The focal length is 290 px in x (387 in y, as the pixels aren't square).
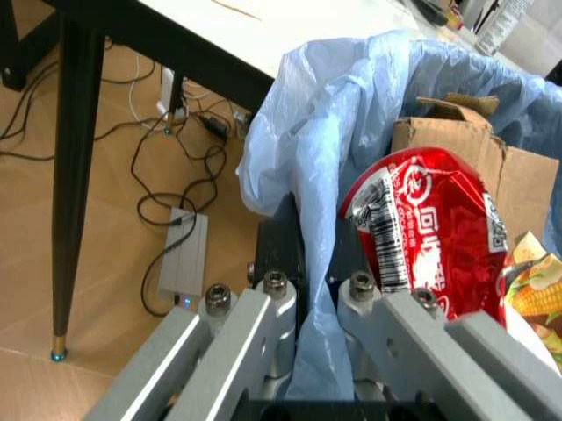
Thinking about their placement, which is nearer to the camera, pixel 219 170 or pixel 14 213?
pixel 14 213

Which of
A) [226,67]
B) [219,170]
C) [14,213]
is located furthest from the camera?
[219,170]

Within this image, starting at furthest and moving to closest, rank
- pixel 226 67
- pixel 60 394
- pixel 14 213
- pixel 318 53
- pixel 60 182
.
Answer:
pixel 14 213 → pixel 60 394 → pixel 60 182 → pixel 226 67 → pixel 318 53

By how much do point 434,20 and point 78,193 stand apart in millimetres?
822

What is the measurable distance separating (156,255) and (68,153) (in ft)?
1.790

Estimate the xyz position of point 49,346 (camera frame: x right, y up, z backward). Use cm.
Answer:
(-58.6, -24.9, -72.4)

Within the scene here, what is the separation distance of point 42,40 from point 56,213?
990 millimetres

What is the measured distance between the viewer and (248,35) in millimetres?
288

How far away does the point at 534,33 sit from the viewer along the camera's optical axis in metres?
1.641

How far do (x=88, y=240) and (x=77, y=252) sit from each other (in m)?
0.381

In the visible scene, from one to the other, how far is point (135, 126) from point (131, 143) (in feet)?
0.249

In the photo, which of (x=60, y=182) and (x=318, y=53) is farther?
(x=60, y=182)

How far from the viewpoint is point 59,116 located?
38.1 cm

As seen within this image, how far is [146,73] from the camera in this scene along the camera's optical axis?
51.23 inches

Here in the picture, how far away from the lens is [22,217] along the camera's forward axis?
2.765 feet

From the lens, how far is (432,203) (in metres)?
0.127

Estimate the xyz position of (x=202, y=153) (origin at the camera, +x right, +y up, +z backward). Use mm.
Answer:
(-326, 199, -1219)

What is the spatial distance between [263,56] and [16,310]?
2.820 ft

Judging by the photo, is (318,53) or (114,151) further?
(114,151)

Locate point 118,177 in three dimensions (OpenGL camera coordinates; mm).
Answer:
(-568, 103, -1002)

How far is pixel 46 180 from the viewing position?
0.916m

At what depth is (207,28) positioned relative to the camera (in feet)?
0.869

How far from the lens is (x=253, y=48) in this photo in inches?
11.06
